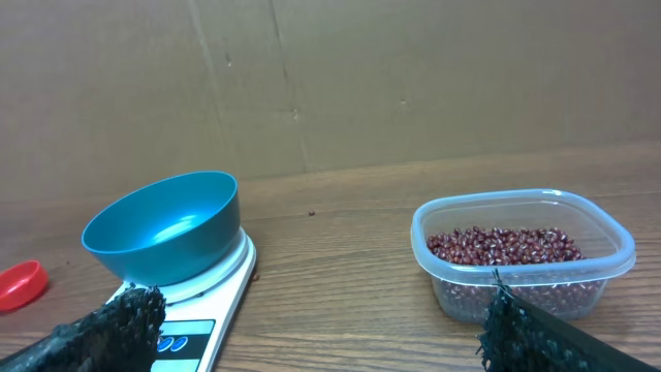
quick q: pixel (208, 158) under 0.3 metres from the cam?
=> no
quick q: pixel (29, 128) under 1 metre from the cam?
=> yes
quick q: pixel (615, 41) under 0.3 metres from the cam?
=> no
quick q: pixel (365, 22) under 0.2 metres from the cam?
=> no
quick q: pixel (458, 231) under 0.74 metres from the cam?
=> yes
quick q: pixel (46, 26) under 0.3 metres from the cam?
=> no
